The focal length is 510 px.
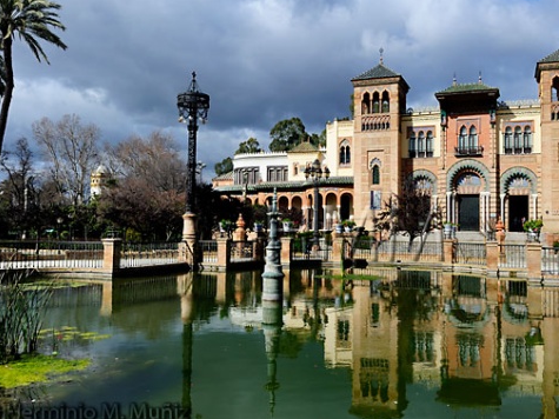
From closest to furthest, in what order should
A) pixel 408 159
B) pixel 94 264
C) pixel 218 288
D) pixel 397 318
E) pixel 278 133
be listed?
pixel 397 318 → pixel 218 288 → pixel 94 264 → pixel 408 159 → pixel 278 133

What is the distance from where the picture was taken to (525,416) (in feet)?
17.0

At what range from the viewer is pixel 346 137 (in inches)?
1901

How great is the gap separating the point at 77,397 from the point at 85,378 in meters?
0.71

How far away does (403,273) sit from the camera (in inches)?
874

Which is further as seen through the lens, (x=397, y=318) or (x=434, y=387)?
(x=397, y=318)

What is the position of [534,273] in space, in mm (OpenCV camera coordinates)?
(9058, 2276, 17836)

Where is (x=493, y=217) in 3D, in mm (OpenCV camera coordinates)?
(16717, 599, 39351)

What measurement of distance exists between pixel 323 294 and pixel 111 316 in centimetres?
608

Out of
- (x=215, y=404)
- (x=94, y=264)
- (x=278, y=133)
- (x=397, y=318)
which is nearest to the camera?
(x=215, y=404)

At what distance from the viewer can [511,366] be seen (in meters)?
7.07

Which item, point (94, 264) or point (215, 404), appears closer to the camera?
point (215, 404)

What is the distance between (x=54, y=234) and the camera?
3831cm

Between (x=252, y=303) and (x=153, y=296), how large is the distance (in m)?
3.00

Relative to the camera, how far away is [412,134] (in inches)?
1709

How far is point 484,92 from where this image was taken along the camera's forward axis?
40.0 meters

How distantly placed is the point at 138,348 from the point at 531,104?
40.4 m

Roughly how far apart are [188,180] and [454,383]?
20.4m

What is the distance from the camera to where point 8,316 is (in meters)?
7.25

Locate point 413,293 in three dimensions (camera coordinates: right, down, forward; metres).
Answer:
(4.00, 2.50, 15.17)

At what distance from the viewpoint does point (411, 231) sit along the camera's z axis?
3335cm

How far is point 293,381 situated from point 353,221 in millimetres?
33973

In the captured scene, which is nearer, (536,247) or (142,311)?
(142,311)
